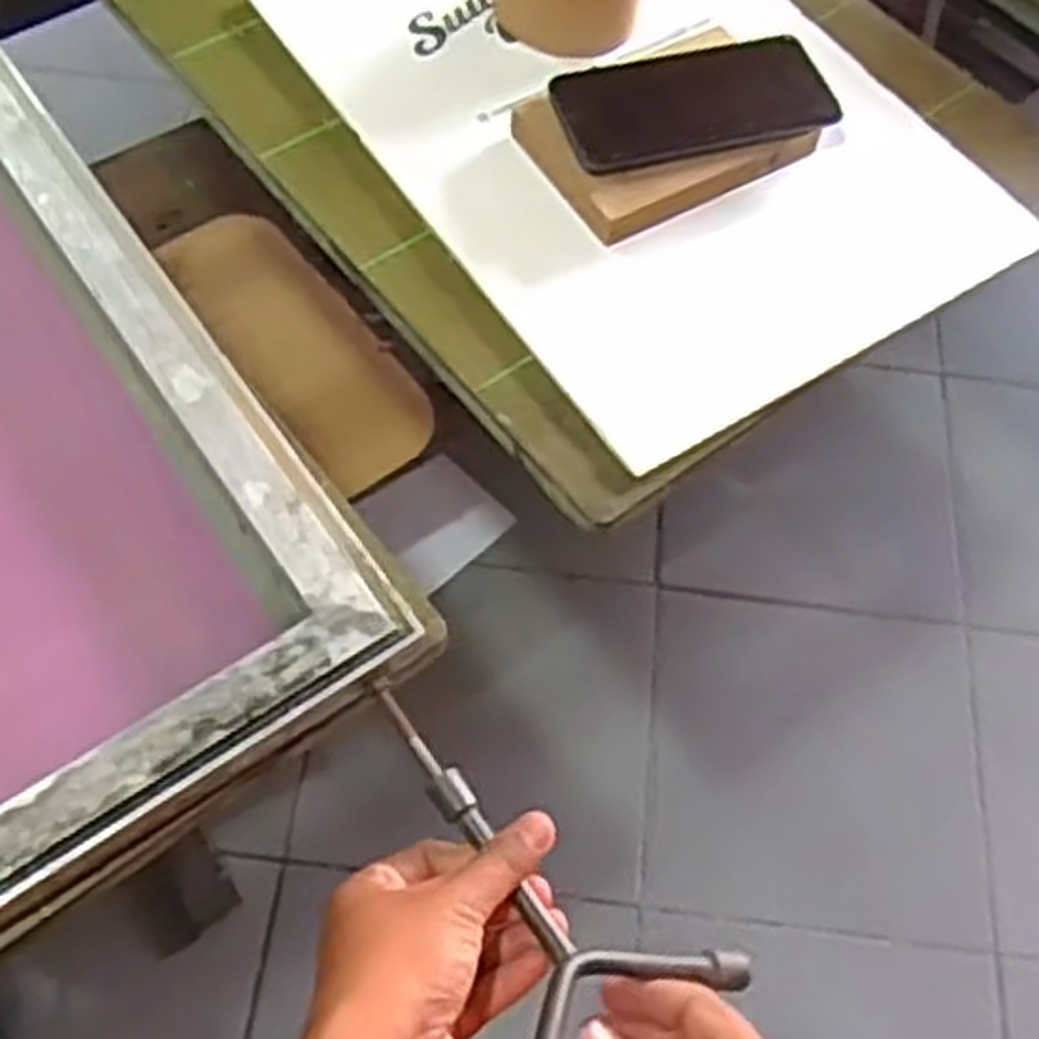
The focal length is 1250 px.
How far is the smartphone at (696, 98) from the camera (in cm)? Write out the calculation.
Edges: (563, 130), (826, 81)
Actual size across the line of sight ~ 15.3 cm
Size in the image = sqrt((826 - 563)**2 + (130 - 81)**2) = 268 px
Distance from the camera = focal length * actual size / size in the image = 1250 * 15.3 / 268 = 71.4 cm
